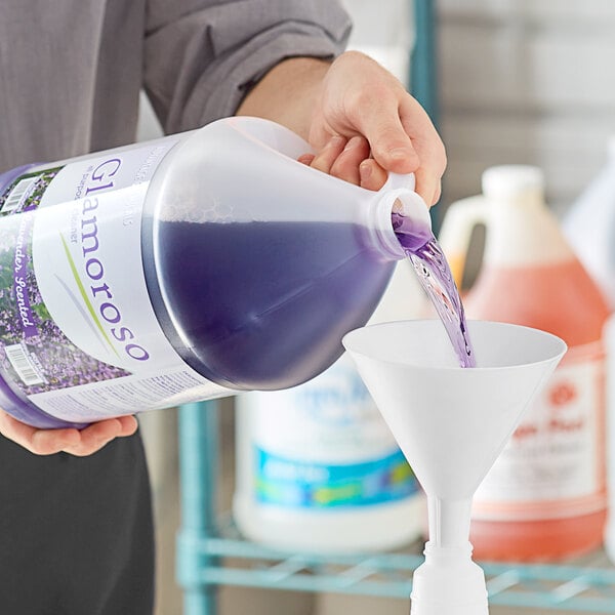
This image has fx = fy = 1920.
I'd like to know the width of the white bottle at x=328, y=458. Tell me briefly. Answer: Somewhere near 0.16 metres.
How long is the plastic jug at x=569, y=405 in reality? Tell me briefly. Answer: It measures roughly 0.32 metres.
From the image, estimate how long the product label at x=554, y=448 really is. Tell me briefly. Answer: Best guess, 0.15 metres.
